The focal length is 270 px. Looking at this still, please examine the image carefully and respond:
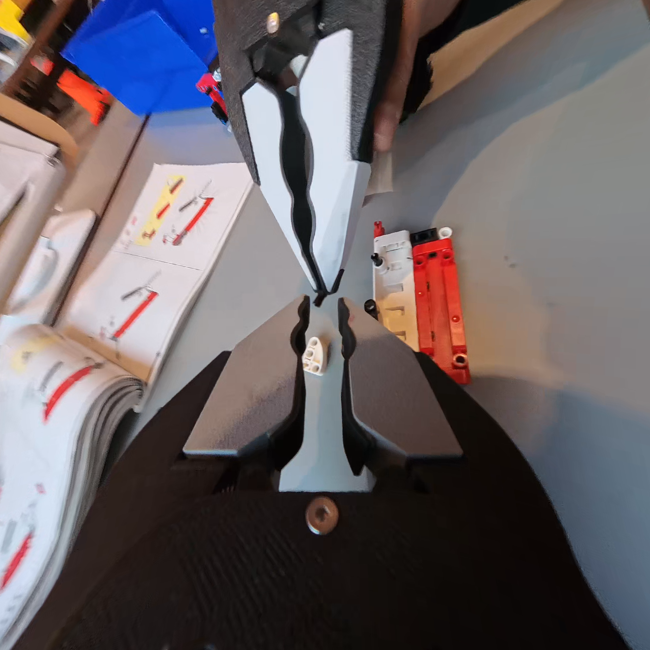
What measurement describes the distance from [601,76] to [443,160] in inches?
3.92

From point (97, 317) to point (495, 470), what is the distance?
1.238ft

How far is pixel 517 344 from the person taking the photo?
14.4 cm

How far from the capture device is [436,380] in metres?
0.08

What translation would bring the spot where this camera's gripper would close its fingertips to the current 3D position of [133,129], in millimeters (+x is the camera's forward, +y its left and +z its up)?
(325, 335, 328)

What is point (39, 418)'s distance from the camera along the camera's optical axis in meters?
0.23

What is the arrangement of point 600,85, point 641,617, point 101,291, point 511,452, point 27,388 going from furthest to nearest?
1. point 101,291
2. point 27,388
3. point 600,85
4. point 641,617
5. point 511,452

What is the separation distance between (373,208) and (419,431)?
0.605 feet

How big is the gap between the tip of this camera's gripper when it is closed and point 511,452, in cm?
10.8

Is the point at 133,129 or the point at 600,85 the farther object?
the point at 133,129

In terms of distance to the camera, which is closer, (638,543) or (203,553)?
(203,553)

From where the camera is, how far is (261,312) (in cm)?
22.2

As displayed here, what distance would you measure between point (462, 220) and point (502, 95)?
106mm

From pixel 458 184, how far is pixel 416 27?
0.10 m

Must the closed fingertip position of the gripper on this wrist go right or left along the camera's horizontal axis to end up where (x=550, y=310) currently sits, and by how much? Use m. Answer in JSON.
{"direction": "right", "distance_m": 0.118}

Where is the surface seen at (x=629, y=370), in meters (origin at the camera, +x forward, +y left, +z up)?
(0.123, -0.137, -0.021)

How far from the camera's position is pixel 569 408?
127 millimetres

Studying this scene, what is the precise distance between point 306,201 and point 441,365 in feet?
0.38

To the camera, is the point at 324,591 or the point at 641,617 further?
the point at 641,617

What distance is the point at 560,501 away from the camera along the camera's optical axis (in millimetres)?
118

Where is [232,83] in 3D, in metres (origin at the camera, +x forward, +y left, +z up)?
(0.135, 0.046, 0.119)

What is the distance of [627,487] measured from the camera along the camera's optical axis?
4.39 inches

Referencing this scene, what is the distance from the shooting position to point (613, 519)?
110mm

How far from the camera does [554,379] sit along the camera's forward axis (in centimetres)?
13.3

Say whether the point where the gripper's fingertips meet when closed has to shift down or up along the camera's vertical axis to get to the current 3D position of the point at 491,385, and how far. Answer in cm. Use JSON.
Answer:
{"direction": "down", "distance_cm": 4.7}

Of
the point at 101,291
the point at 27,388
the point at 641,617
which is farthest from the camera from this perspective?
the point at 101,291

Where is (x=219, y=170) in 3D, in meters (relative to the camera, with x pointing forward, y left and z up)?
(0.315, 0.121, 0.178)
